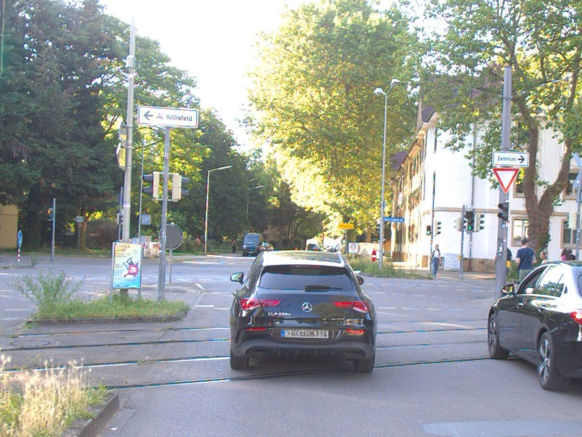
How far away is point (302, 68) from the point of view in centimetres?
5479

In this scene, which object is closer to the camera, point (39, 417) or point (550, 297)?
point (39, 417)

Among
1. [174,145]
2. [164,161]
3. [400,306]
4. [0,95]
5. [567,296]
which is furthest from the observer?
[164,161]

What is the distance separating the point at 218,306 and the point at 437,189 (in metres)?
36.1

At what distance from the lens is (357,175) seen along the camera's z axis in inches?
2173

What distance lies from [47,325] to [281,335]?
6.43 m

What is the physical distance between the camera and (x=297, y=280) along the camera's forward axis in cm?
888

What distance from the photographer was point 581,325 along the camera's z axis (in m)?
7.92

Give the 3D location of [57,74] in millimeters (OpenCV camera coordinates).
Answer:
(-14481, -8519, 50423)

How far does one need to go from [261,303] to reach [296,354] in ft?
2.20

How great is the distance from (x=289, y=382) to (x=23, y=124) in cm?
4353

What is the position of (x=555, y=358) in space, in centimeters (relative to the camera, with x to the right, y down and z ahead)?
(294, 148, 872)

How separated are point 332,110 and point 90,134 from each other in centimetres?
1620

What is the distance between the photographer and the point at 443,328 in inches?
614

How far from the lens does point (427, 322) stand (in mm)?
16528

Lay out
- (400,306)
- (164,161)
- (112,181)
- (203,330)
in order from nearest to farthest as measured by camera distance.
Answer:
(203,330) → (400,306) → (112,181) → (164,161)

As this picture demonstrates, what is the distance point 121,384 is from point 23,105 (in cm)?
4384

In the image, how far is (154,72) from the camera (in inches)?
2368

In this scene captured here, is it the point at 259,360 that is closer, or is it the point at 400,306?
the point at 259,360

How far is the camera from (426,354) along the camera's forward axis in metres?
11.6

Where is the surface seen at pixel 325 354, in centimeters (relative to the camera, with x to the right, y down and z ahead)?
(38, 144, 884)

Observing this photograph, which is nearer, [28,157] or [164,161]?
[28,157]

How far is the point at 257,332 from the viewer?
8770mm
